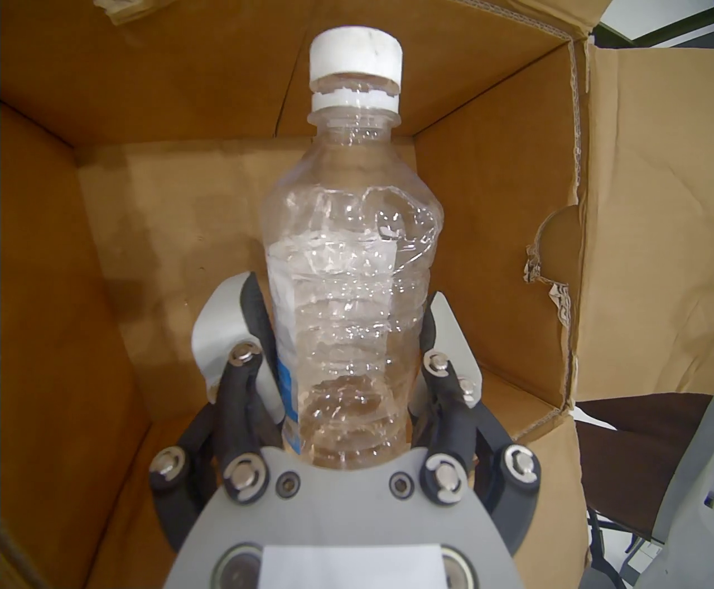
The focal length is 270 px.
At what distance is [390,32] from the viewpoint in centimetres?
12.0

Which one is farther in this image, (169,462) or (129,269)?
(129,269)

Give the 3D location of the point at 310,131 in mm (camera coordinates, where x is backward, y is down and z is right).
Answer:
(-224, -142, -32)

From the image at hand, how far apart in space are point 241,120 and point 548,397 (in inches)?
11.99

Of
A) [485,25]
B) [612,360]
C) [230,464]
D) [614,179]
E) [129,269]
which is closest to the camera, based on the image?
[230,464]

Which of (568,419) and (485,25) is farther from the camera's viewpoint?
(568,419)

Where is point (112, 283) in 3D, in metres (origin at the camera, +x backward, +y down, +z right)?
(-0.200, -0.011, -0.184)

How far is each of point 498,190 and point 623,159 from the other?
0.242 feet

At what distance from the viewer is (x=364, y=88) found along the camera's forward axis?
0.077m

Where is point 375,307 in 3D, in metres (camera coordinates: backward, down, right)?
(-0.086, 0.003, 0.009)

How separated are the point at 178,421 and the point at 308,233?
0.236 metres

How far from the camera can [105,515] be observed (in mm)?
133

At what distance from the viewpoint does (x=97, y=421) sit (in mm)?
151

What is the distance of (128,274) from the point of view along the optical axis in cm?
20.4

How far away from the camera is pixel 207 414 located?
0.080 meters

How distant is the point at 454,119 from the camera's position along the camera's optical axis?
21.9cm

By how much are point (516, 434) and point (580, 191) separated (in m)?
0.159

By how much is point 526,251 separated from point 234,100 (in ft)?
0.719

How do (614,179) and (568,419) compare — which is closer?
(614,179)

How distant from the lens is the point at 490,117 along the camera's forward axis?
0.190 m

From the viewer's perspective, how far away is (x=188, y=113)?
16.4 cm

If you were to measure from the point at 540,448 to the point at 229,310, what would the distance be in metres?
0.209

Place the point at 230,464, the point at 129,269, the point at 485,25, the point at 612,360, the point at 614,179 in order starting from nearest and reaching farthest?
1. the point at 230,464
2. the point at 485,25
3. the point at 614,179
4. the point at 612,360
5. the point at 129,269
